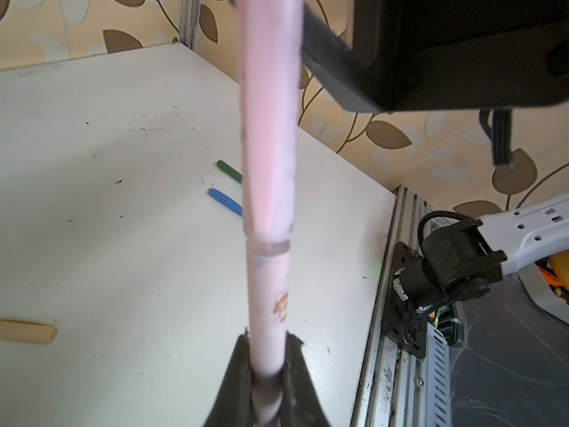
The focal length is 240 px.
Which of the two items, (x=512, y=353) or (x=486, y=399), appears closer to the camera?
(x=486, y=399)

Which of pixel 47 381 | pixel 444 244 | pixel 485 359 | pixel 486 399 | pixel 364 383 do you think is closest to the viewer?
pixel 47 381

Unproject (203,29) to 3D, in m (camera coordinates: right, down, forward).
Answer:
(-0.234, -0.494, 0.667)

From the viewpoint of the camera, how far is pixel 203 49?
698 millimetres

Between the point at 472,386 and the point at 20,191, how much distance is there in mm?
672

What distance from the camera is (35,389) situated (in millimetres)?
191

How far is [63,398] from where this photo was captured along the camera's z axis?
7.70 inches

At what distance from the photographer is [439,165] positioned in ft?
1.993

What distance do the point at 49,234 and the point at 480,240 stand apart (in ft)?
1.745

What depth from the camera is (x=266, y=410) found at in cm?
7.6

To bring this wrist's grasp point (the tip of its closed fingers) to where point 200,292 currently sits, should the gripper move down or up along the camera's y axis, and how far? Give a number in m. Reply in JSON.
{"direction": "down", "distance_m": 0.042}

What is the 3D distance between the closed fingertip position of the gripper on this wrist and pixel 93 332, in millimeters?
238

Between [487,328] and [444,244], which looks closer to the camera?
[444,244]

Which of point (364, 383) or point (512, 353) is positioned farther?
point (512, 353)

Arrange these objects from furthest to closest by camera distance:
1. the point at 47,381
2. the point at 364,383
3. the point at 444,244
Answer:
the point at 444,244
the point at 364,383
the point at 47,381

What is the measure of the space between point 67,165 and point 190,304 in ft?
0.838

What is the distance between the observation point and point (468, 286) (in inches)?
12.83

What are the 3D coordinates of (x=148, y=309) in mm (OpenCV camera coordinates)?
(-155, 102, 260)

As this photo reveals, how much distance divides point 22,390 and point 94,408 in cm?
5.9

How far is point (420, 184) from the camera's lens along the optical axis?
0.649 m

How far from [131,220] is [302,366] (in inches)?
12.47

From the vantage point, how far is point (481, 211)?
2.044 feet

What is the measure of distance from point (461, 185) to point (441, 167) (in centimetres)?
6.4

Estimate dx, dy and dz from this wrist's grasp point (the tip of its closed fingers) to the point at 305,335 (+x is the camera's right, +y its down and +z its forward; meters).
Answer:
(0.034, 0.101, 0.226)

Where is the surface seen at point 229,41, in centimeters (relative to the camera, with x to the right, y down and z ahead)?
(-15.7, -45.0, 65.7)

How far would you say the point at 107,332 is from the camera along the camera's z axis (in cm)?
23.3

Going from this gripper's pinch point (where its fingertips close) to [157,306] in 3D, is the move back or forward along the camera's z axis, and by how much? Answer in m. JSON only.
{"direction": "forward", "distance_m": 0.171}
